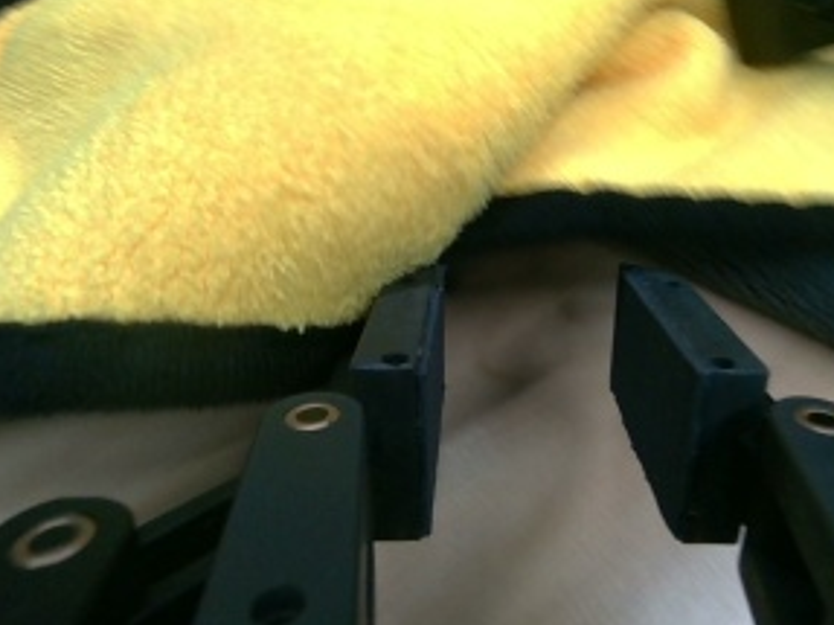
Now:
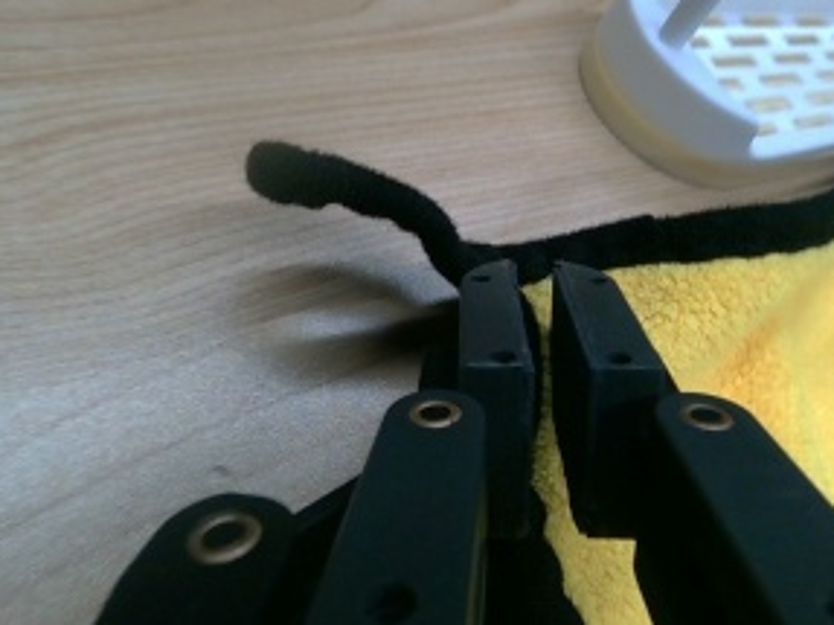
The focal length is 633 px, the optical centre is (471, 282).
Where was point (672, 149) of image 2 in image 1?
out of view
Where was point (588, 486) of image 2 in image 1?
on the gripper
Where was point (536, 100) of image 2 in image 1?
out of view
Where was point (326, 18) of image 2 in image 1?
out of view
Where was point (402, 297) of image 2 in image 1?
out of view
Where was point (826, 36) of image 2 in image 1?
out of view
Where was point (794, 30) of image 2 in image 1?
out of view
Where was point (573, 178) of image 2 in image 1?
out of view
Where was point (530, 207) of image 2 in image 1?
out of view
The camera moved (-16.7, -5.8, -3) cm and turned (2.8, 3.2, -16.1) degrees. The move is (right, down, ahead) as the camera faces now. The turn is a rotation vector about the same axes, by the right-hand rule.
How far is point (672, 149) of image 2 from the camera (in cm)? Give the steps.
Same point in image 1: out of view, so can't triangulate
Estimated depth ≈ 16.7 cm
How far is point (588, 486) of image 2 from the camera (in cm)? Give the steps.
Same point in image 1: it moves with the camera, so can't triangulate
Estimated depth ≈ 8.1 cm
